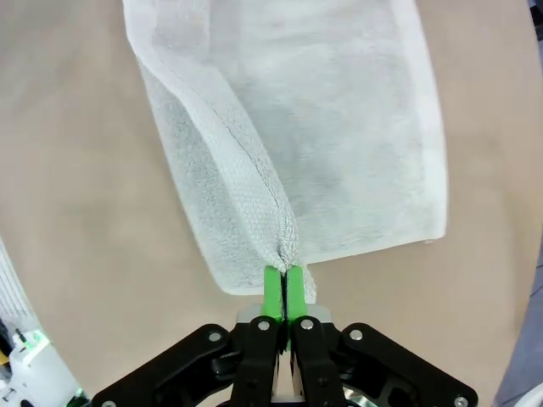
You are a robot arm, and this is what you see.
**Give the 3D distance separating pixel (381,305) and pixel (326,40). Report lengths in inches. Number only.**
8.8

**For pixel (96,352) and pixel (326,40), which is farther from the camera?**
pixel (96,352)

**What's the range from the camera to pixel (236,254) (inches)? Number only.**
9.3

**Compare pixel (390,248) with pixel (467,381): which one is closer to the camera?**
pixel (390,248)

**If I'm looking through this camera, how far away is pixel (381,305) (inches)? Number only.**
10.0

